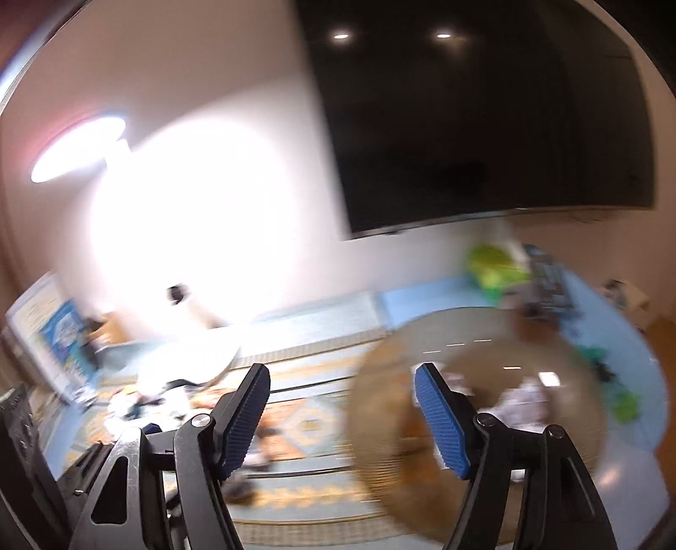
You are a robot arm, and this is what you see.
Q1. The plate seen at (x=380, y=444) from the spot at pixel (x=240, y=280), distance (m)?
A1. Straight line: 0.364 metres.

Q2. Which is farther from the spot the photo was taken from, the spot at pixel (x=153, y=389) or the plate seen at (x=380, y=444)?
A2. Probably the spot at pixel (x=153, y=389).

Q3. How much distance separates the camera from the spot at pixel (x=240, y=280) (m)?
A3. Depth: 0.452 metres.

